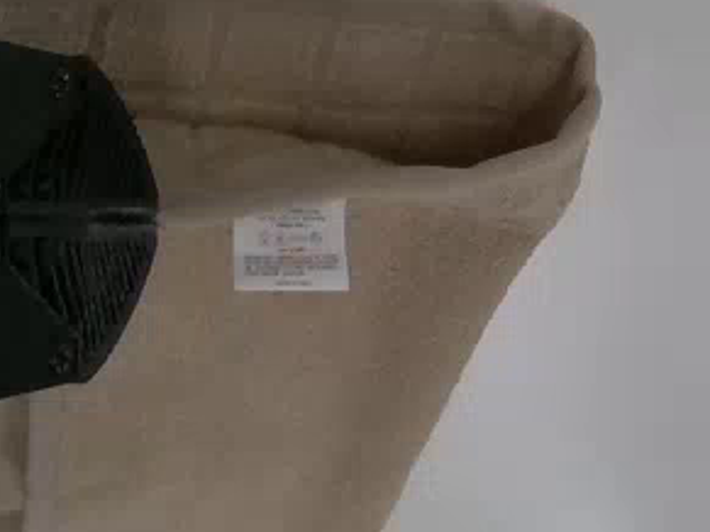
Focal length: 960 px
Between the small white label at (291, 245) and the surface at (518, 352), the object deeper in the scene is the surface at (518, 352).
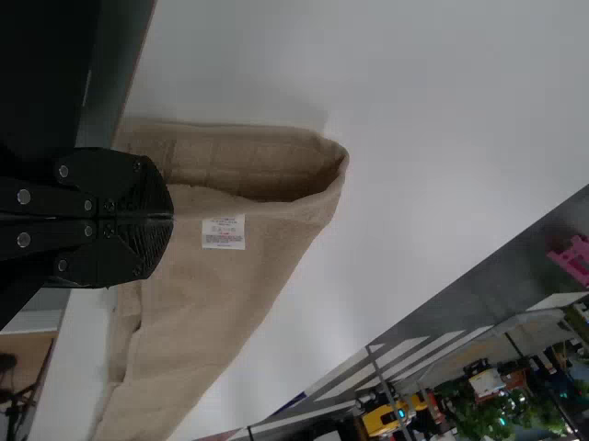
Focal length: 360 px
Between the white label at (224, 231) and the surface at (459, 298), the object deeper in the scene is the surface at (459, 298).
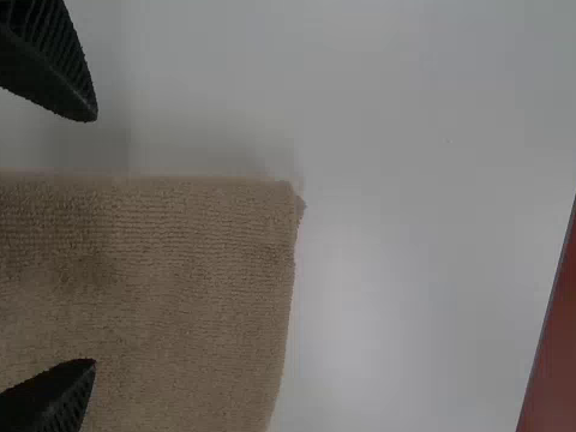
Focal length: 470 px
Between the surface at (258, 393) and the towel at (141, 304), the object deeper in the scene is the surface at (258, 393).
